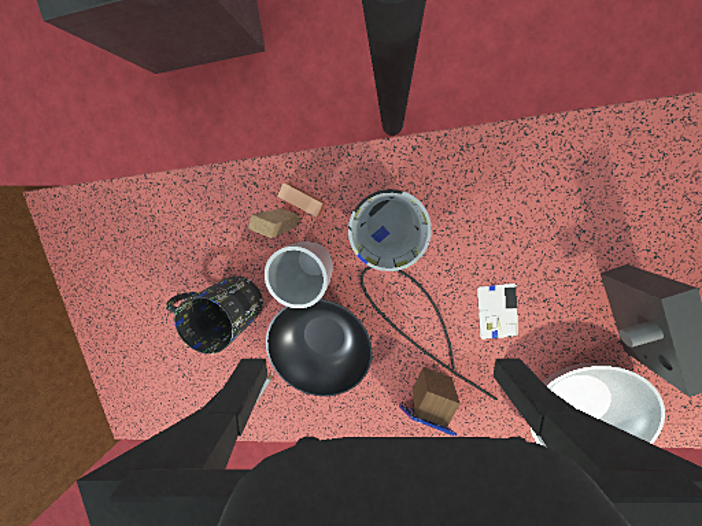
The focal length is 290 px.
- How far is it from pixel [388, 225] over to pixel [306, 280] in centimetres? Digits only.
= 15.1
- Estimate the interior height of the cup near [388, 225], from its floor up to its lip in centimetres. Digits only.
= 8.7
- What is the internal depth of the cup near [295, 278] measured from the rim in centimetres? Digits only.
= 9.1
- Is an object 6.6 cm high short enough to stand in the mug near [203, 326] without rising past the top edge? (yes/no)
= yes
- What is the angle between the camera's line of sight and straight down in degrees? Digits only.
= 16
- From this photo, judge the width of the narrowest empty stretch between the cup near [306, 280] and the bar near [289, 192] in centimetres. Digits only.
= 3.7
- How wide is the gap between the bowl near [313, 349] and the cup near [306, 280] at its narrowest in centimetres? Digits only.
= 0.8
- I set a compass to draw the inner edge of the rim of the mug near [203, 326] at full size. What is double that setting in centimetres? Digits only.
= 8.4
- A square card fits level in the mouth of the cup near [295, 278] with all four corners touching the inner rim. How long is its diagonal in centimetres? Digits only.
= 7.3
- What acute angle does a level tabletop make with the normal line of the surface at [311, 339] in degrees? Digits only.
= 89
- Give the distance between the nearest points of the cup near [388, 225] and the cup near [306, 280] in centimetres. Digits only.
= 4.2
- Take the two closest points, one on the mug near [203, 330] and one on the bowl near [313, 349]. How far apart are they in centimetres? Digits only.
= 3.1
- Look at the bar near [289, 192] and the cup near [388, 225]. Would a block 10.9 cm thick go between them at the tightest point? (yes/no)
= no
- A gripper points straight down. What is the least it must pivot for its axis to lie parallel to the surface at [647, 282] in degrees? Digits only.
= 0
